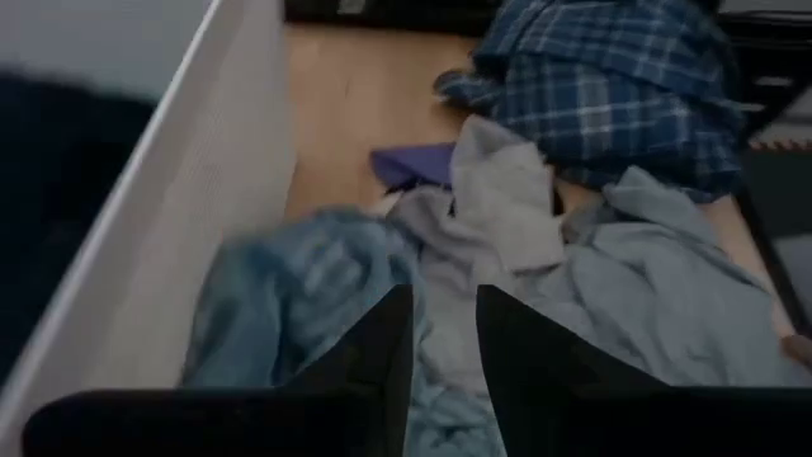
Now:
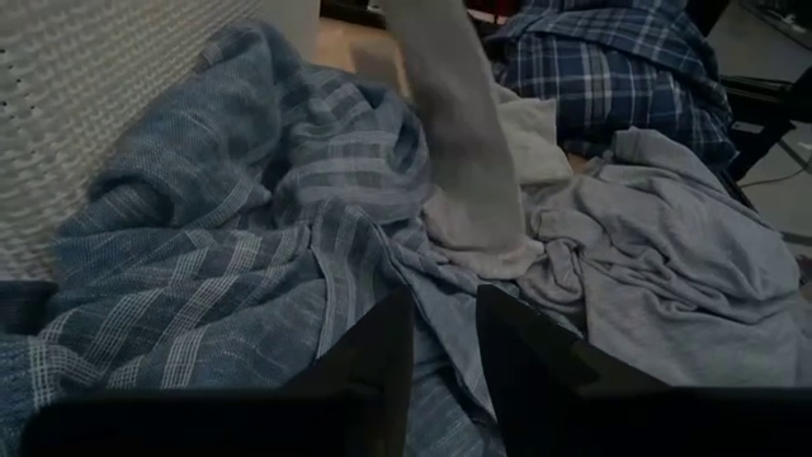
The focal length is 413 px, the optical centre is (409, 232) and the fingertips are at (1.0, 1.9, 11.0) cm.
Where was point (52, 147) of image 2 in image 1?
out of view
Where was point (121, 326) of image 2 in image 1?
out of view
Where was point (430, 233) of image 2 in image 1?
[429, 371]
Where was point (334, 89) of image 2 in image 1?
[322, 253]
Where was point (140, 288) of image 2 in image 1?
out of view
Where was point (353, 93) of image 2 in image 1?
[343, 255]
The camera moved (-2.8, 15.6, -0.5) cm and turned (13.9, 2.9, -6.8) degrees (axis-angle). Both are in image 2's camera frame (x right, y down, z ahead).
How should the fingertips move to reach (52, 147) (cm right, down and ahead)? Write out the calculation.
Same point in image 1: out of view, so can't triangulate
Depth ≈ 12.2 cm
Right of the camera ≈ -10.7 cm
Down from the camera ≈ -2.5 cm
Offset = (right, down, depth) - fingertips = (-10.7, -2.5, 12.2) - (1.0, 1.9, 11.0) = (-11.7, -4.4, 1.2) cm
Between the fingers? no
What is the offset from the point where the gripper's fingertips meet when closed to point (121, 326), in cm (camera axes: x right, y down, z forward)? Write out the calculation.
Same point in image 1: out of view, so can't triangulate
Depth ≈ 12.1 cm
Right of the camera ≈ -8.6 cm
Down from the camera ≈ 2.8 cm
Offset = (right, down, depth) - fingertips = (-8.6, 2.8, 12.1) - (1.0, 1.9, 11.0) = (-9.6, 0.9, 1.1) cm
Between the fingers? no
